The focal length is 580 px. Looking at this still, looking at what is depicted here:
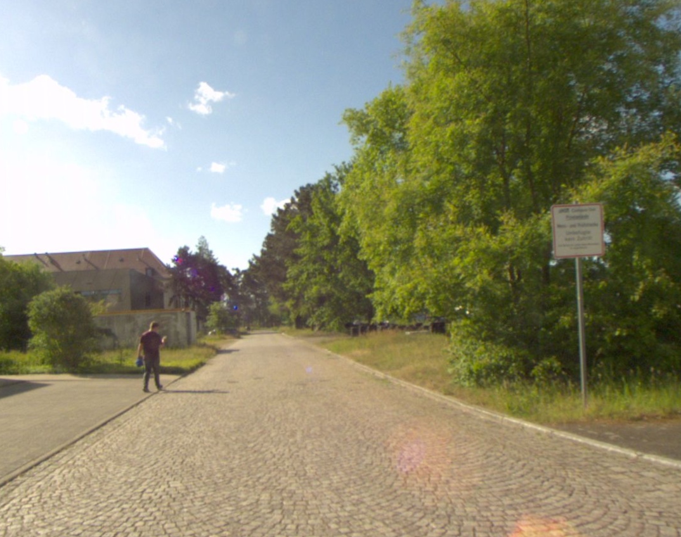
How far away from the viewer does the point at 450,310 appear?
10984 millimetres

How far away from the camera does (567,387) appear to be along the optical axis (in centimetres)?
1032

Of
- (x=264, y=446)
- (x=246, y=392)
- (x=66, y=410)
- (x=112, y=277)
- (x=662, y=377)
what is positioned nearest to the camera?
(x=264, y=446)

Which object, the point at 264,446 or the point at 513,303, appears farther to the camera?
the point at 513,303

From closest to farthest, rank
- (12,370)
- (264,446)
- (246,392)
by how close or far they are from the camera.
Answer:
(264,446), (246,392), (12,370)

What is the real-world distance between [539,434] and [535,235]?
4352 millimetres

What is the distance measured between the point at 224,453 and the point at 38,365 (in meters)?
17.9

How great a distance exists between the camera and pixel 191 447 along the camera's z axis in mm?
7612

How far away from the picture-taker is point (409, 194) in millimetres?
12808

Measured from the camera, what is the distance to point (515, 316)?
458 inches

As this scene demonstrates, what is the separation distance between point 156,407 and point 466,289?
6845 millimetres

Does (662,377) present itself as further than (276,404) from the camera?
No

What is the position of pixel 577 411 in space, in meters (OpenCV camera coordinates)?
(3.40, 2.15, 8.88)

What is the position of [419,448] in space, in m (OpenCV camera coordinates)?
(0.97, 2.36, 7.50)

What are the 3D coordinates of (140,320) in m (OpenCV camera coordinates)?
(-12.26, 3.14, 33.31)

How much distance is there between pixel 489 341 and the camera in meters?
13.4

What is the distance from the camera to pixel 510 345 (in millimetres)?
10895

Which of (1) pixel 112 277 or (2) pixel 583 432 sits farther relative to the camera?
(1) pixel 112 277

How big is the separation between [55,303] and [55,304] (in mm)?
113

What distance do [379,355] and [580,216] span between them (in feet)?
43.9

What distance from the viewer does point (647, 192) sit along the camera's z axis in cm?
896

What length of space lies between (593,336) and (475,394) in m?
2.27

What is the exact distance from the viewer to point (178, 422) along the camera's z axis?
32.1 ft
